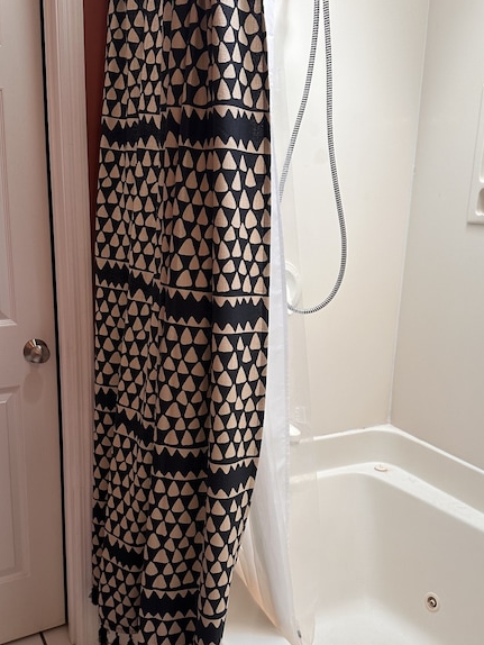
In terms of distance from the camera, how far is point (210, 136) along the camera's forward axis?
1.14 m

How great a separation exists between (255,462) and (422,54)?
136 cm

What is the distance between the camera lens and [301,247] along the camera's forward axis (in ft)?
6.36

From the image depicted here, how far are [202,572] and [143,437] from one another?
310mm

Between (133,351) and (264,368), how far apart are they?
14.9 inches

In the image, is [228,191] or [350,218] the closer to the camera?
[228,191]

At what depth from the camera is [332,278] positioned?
6.60 feet

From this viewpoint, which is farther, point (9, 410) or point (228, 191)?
point (9, 410)

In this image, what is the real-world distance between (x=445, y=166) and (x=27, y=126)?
3.69 feet

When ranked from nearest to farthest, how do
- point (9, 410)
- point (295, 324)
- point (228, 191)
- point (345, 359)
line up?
1. point (228, 191)
2. point (295, 324)
3. point (9, 410)
4. point (345, 359)

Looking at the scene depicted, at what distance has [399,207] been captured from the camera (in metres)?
2.07

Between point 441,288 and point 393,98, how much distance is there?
21.9 inches

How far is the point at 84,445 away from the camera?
174 centimetres

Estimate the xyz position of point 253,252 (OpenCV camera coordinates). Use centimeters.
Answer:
(2, -12, 118)

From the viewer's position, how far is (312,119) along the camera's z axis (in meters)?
1.88

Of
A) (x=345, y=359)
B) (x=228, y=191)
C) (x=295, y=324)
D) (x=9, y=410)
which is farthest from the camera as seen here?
(x=345, y=359)

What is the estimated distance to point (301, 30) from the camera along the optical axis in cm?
182

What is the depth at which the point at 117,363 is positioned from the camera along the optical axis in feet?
5.23

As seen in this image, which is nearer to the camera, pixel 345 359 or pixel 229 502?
pixel 229 502

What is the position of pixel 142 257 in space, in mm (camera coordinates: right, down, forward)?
(-207, -132, 1410)

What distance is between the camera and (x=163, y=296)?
4.11 feet

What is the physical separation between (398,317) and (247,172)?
112 cm

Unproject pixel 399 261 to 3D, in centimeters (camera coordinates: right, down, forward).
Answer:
(48, -18, 211)
